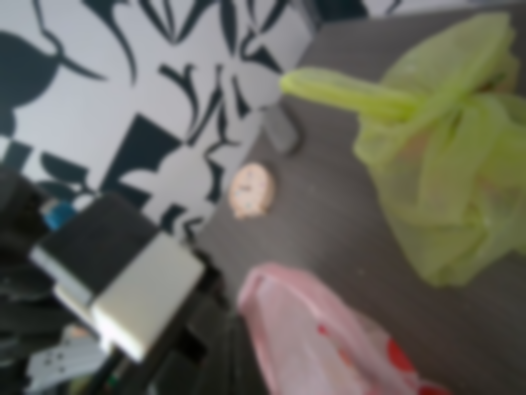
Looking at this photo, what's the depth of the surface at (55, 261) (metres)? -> Roughly 0.057 m
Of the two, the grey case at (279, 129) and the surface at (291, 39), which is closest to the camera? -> The grey case at (279, 129)
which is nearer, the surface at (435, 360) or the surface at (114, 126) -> The surface at (435, 360)
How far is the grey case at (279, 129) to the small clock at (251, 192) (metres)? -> Roughly 0.160 m
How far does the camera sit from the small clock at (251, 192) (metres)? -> Roughly 0.548 m
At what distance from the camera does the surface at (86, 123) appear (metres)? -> Roughly 0.436 m
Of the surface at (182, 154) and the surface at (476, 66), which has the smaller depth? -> The surface at (476, 66)
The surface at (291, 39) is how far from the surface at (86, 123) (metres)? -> Roughly 0.587 m
